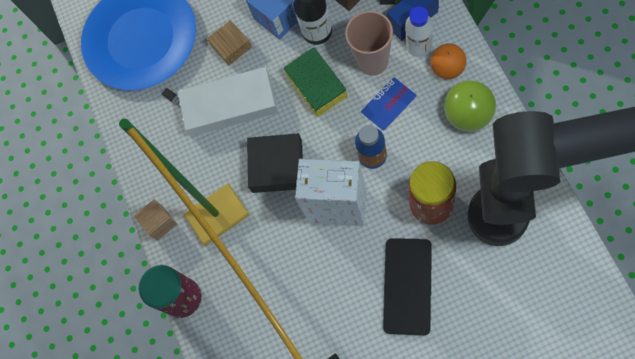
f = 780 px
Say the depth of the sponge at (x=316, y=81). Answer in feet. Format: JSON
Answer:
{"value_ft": 4.4}
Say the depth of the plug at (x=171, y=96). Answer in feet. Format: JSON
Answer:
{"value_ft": 4.6}
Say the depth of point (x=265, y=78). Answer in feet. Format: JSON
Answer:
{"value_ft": 4.4}
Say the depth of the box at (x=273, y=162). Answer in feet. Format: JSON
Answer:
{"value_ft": 4.2}
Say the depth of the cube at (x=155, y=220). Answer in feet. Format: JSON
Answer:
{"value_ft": 4.2}
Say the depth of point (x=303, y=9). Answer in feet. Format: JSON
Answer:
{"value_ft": 4.2}
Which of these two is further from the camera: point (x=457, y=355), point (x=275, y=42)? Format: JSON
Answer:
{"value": "point (x=275, y=42)"}
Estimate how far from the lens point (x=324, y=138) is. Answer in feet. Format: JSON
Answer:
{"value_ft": 4.4}
